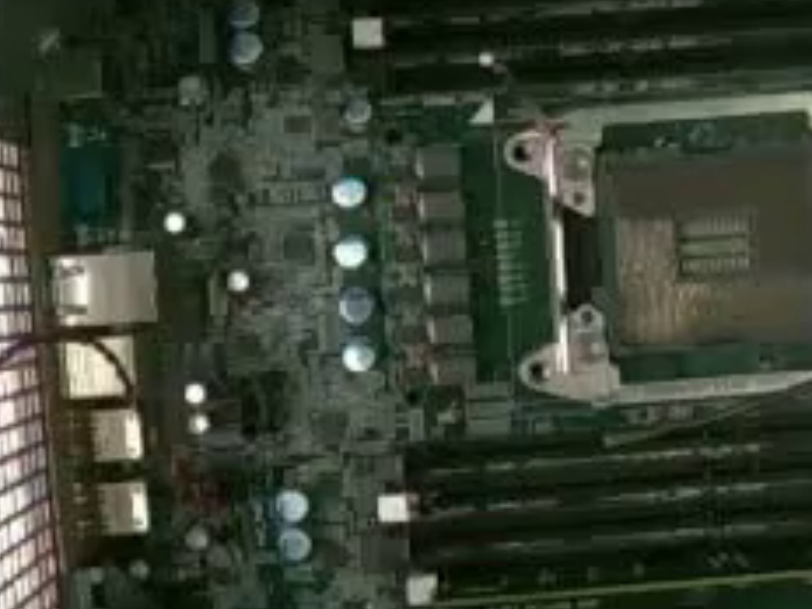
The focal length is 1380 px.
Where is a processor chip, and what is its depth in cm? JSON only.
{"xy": [712, 236], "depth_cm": 35.1}
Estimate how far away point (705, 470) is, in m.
0.353
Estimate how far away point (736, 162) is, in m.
0.351
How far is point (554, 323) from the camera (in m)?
0.350
